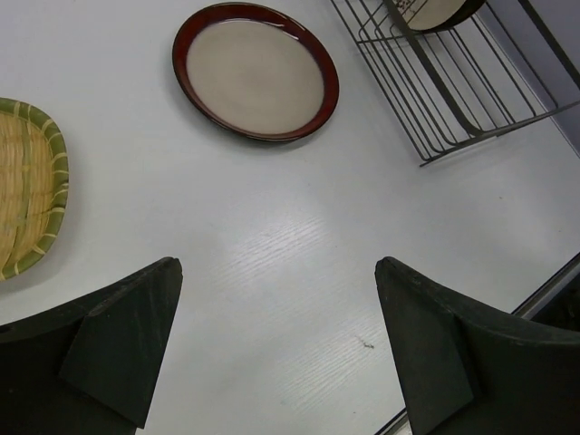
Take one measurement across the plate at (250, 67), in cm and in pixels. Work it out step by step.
Actual size ≈ 20.2 cm
Edges: (174, 40), (337, 103)
Size in the image = √((337 − 174)² + (103 − 40)²) = 175 px
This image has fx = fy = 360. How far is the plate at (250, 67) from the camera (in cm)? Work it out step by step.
Depth = focal length × actual size / size in the image = 360 × 20.2 / 175 = 41.6 cm
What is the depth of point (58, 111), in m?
0.35
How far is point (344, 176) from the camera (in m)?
0.43
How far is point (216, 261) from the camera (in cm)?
35.0
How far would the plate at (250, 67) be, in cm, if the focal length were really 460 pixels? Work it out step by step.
Depth = focal length × actual size / size in the image = 460 × 20.2 / 175 = 53.1 cm
